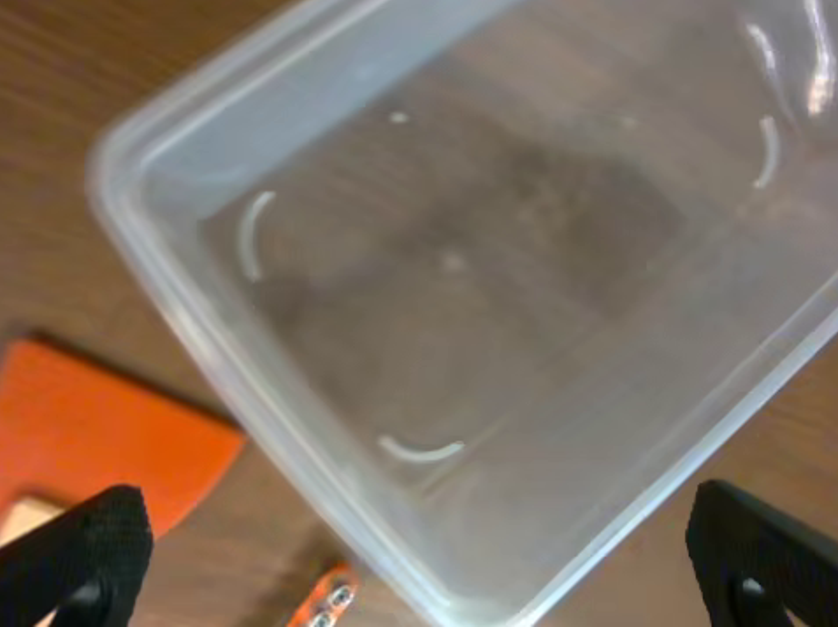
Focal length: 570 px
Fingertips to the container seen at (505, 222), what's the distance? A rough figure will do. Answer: 0.21 metres.
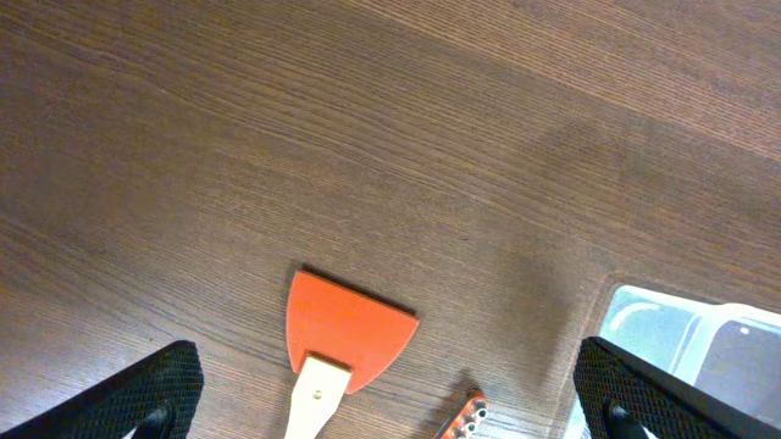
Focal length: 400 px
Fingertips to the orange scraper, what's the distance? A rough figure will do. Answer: 0.21 metres.
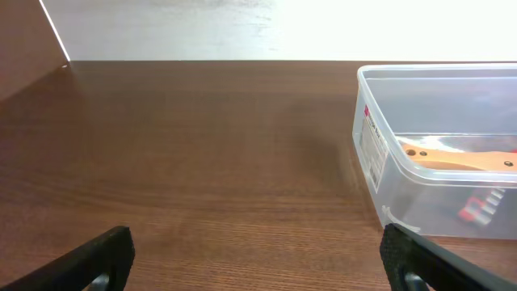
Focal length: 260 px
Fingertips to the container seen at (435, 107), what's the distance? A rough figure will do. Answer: 0.35 metres.
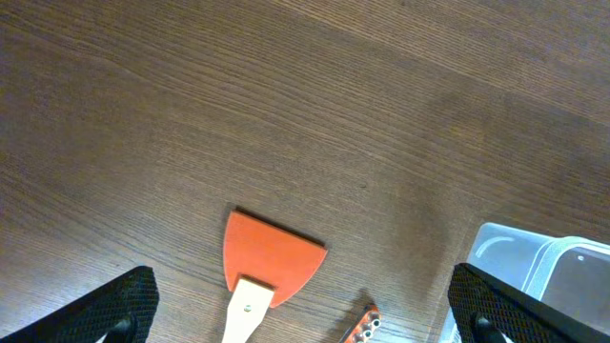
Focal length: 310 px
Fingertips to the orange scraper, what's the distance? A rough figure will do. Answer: 0.21 metres.
